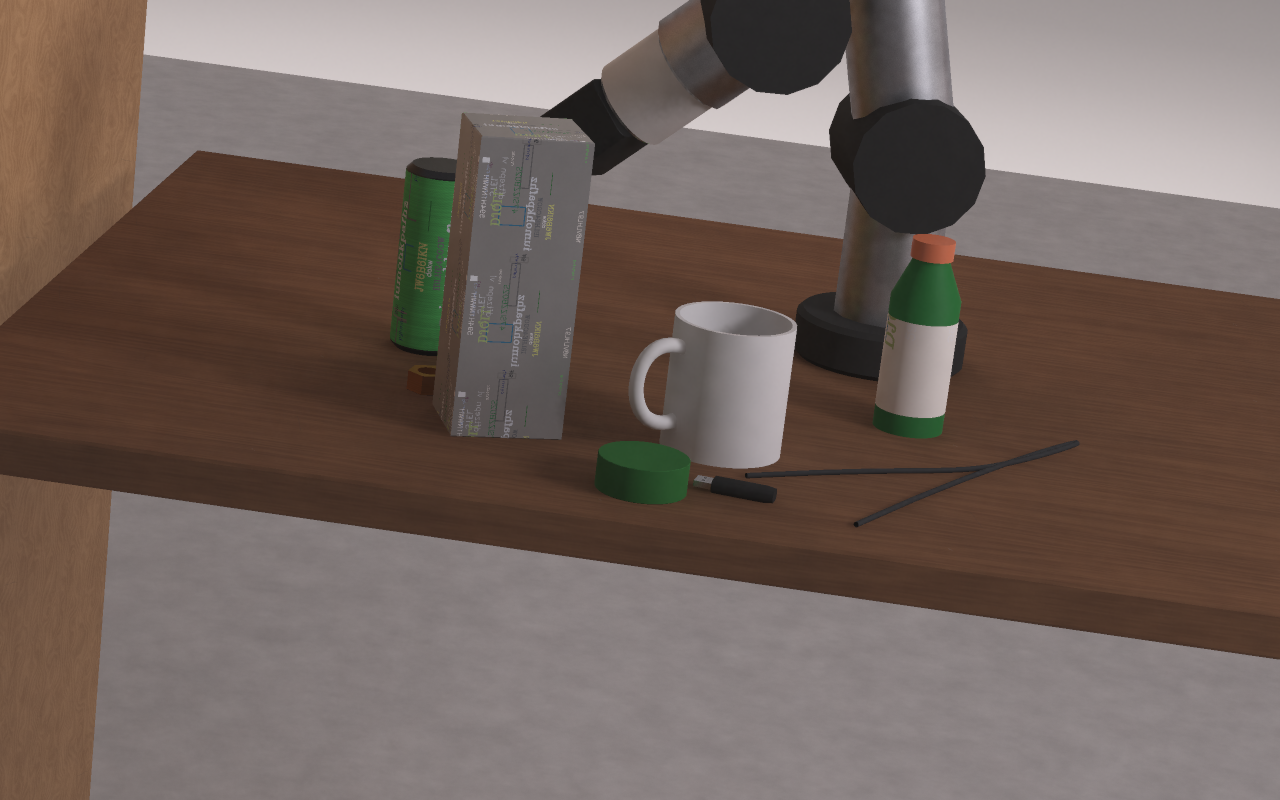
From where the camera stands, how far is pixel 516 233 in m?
2.145

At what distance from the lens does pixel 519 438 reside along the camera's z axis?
219.1 centimetres

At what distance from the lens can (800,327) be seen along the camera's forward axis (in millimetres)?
2451

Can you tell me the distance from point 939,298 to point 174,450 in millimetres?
541

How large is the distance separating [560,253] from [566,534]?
0.201 meters

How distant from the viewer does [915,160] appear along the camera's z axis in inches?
93.65

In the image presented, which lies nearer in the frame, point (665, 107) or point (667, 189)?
point (665, 107)

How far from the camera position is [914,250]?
2.274 m

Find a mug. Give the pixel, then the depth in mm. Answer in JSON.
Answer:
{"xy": [721, 383], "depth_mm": 2166}

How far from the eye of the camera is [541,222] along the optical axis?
214.7 cm

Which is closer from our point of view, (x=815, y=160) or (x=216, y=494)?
(x=216, y=494)

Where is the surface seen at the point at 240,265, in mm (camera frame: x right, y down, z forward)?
(-304, -102, 2522)

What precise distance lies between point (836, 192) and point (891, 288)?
159.53 inches

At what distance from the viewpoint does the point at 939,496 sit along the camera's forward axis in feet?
7.141

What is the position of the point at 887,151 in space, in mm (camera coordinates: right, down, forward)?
(178, -178, 2374)

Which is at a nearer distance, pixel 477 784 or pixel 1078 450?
pixel 1078 450

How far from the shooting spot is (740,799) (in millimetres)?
3599

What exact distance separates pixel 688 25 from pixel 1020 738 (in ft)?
5.759

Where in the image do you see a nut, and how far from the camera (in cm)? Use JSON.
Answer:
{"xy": [421, 379], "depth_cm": 225.6}
